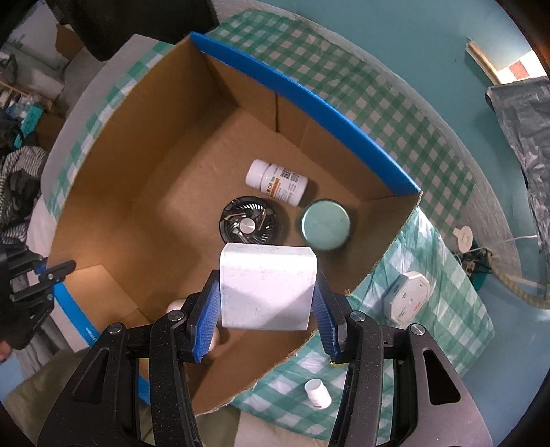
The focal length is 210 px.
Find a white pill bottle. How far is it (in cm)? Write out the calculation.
Pixel: (277, 182)
Opposite edges: (248, 170), (304, 193)
Size in pixels = sqrt((304 - 248)^2 + (193 - 170)^2) = 61 px
True size: about 5.8 cm
Distance = focal length * true size / size in pixels = 210 * 5.8 / 61 = 20.0 cm
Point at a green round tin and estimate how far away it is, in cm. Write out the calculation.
Pixel: (325, 223)
Opposite edges: (314, 202), (336, 248)
Size in pixels = sqrt((336 - 314)^2 + (248 - 202)^2) = 51 px
True size: about 4.1 cm
Distance = focal length * true size / size in pixels = 210 * 4.1 / 51 = 16.9 cm
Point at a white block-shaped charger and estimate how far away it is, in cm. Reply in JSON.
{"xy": [266, 285], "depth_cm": 10.8}
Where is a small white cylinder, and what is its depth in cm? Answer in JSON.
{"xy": [318, 394], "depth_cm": 20.8}
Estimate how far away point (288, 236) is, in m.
0.23
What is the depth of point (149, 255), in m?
0.24
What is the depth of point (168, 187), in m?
0.24
